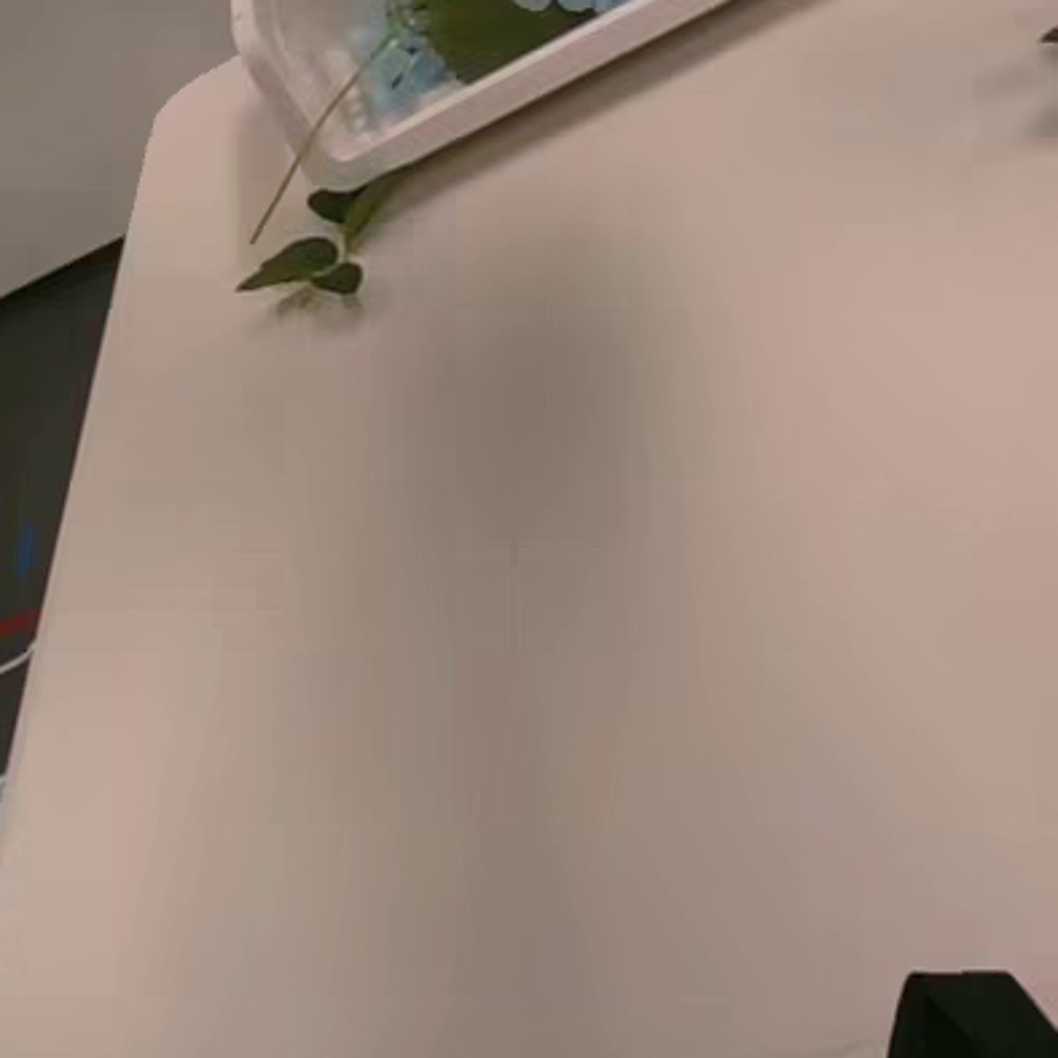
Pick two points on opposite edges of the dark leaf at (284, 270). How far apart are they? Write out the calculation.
Actual size ≈ 6.1 cm
Edge pixels: (242, 291), (333, 246)
Size in pixels = √((333 - 242)² + (291 - 246)²) = 102 px
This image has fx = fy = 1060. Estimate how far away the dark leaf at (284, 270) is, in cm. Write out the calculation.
Depth = focal length · actual size / size in pixels = 1060 · 6.1 / 102 = 63.4 cm
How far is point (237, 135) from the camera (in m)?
0.83
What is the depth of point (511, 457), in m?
0.45
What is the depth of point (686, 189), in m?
0.52
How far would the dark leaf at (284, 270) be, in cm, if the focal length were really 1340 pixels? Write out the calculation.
Depth = focal length · actual size / size in pixels = 1340 · 6.1 / 102 = 80.1 cm
